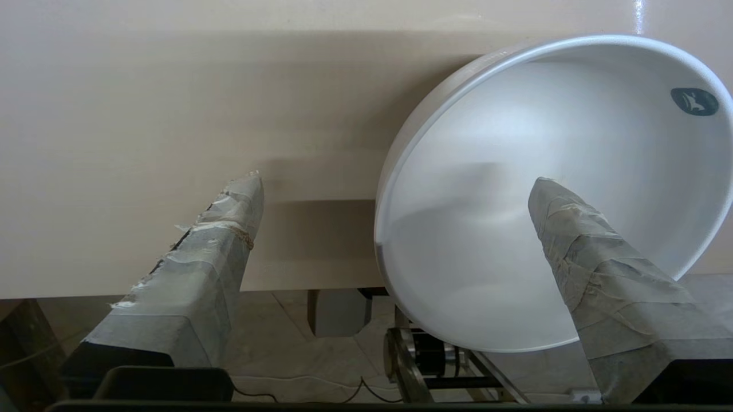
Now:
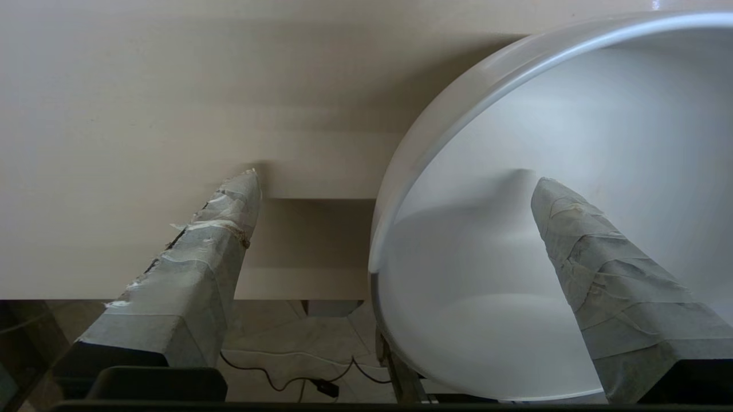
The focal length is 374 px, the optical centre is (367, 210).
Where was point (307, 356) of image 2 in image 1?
[316, 380]
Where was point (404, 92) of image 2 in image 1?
[397, 102]
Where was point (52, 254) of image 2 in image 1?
[101, 252]
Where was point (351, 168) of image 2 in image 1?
[355, 167]
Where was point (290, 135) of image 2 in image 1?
[303, 141]
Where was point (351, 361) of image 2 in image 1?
[361, 383]
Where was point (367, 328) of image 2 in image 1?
[374, 349]
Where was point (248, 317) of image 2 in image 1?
[256, 341]
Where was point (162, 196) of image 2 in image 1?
[195, 197]
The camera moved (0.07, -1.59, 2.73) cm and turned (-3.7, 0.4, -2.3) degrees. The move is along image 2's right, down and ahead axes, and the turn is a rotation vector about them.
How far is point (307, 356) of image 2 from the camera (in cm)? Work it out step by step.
Match in image 1: (316, 380)
Lens distortion: small
With the camera's turn undone = (316, 380) rotated by (3.7, -0.4, 2.3) degrees = (309, 350)
Disparity in y = 350 − 356 = -6 px, too small to triangulate
Depth by eye ≈ 163.1 cm
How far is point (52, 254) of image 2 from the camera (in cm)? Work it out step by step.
Match in image 1: (101, 252)
Lens distortion: small
With the camera's turn undone = (101, 252) rotated by (3.7, -0.4, 2.3) degrees = (97, 217)
Disparity in x = 97 − 52 = 45 px
Pixels from centre = 97 − 367 = -270 px
Depth = (focal length × move right − pixels from centre × move ahead) / disparity = (374 × 0.07 − (-270) × 2.73) / 45 = (26.18 − (-737.1)) / 45 = 763.28 / 45 = 17.0 cm
